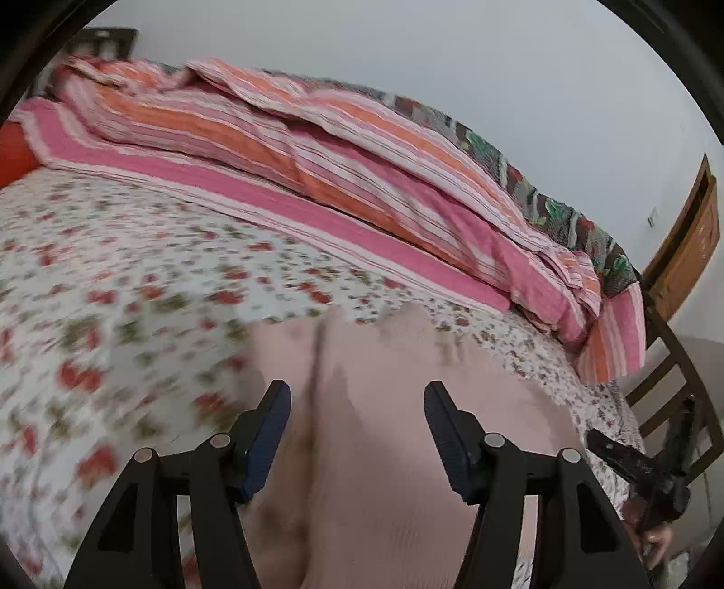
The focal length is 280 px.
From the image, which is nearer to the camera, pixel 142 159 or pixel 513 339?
pixel 142 159

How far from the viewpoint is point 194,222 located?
0.946 ft

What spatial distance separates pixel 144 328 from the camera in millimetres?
167

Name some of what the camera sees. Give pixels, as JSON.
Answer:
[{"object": "pale wall", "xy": [498, 68]}, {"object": "floral bedsheet", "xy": [113, 295]}]

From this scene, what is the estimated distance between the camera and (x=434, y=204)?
422 millimetres

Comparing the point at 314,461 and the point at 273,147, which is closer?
the point at 314,461

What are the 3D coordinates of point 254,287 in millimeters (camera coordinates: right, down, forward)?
(-101, -27, 261)

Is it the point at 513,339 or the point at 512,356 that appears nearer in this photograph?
the point at 512,356

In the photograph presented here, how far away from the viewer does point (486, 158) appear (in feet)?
1.63

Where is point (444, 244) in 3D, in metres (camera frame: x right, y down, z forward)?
(0.154, -0.125, 0.466)

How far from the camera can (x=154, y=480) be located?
0.168 ft

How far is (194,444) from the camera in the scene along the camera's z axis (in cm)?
13.3

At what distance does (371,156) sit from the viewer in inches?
15.06

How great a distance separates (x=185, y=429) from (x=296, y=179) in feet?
1.25

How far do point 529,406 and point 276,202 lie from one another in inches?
17.91

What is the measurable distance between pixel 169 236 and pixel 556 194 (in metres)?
0.87

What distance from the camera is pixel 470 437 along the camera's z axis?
7.9 cm

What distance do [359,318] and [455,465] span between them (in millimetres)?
239
